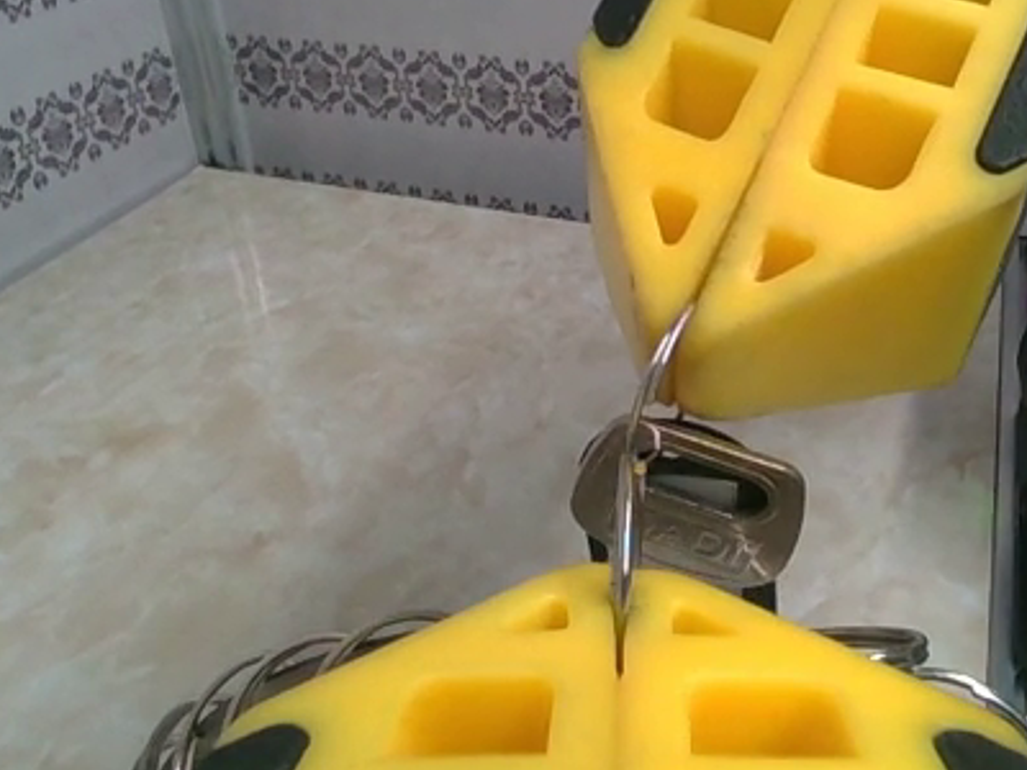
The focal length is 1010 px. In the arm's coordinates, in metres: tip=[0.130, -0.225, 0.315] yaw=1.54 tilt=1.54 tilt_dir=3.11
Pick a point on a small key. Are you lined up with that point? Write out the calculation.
Small key: at (707, 517)
Spot straight below the gripper: below the image
Offset right in the image ≈ 0.009 m
Offset up in the image ≈ 0.017 m
Image right, in the arm's axes = (cos(yaw), sin(yaw)) = (cos(1.54), sin(1.54)) = (0.031, 1.000)
Image up, in the arm's axes = (-sin(yaw), cos(yaw)) = (-1.000, 0.031)
Move = offset right × image right + offset up × image up = 0.009 × (0.031, 1.000) + 0.017 × (-1.000, 0.031) = (-0.017, 0.010) m
Target = tip + move = (0.130, -0.225) + (-0.017, 0.010) = (0.113, -0.215) m
Length of the move = √((-0.017)² + 0.010²) = 0.01972 m
Lined up (within 0.02 m)? 0.01972 < 0.02, so yes
